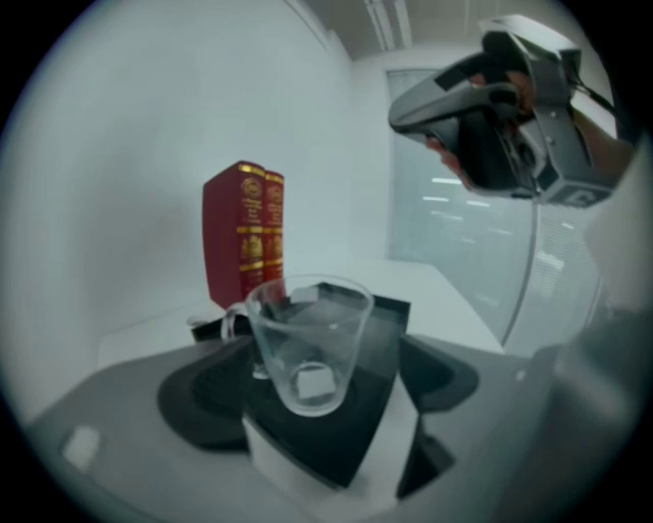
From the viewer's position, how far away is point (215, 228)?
24.5 cm

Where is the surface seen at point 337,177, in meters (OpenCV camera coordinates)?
(0.059, -0.477, 0.799)

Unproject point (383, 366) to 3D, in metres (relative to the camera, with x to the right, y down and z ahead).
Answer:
(0.068, 0.126, 0.159)

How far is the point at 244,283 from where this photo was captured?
0.230 meters

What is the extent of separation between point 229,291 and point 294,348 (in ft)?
0.812

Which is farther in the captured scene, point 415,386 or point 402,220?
point 402,220

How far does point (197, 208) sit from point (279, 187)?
0.194 metres

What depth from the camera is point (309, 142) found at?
553 millimetres

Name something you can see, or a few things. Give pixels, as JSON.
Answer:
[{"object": "upright clear glass cup", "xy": [308, 341]}]

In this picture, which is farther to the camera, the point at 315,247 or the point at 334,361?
the point at 315,247

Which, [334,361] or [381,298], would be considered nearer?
[334,361]

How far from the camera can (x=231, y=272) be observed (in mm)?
236

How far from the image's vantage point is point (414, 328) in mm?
249

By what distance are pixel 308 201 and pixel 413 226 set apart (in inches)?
27.45

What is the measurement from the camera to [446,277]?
856mm

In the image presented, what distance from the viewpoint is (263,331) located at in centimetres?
6.7

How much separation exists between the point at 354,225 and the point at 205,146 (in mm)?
924

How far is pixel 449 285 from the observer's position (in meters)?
0.475
